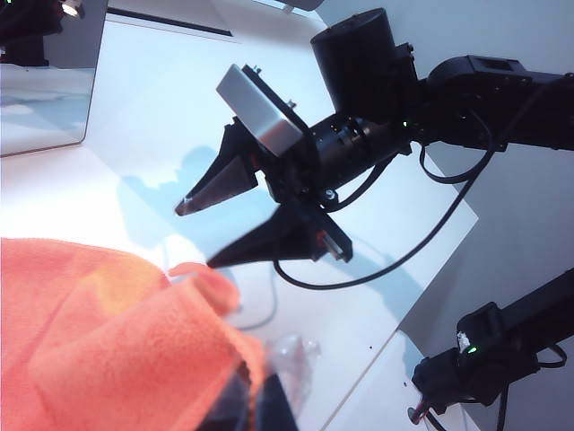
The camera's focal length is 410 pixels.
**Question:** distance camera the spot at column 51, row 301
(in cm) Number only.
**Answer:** 28.3

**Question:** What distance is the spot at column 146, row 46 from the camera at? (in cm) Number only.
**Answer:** 56.4

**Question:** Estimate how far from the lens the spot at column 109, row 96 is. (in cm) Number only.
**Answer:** 46.4

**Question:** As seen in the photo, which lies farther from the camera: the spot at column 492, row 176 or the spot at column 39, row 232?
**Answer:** spot at column 492, row 176

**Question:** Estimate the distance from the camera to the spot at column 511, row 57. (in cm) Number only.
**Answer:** 94.3

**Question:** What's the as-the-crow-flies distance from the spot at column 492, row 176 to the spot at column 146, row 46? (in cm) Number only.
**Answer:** 89.3

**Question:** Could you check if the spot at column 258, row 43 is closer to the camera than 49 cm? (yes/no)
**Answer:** No.

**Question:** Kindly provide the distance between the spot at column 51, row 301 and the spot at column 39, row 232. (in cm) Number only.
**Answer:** 7.3

